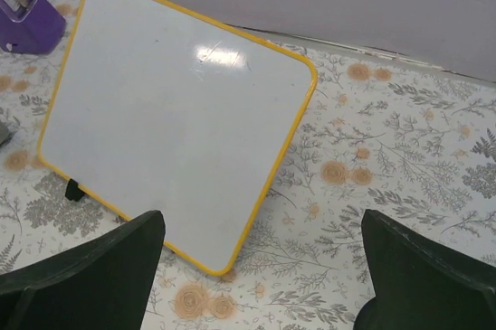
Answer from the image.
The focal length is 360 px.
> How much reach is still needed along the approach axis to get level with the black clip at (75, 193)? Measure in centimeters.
21.9
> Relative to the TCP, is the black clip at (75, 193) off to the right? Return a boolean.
false
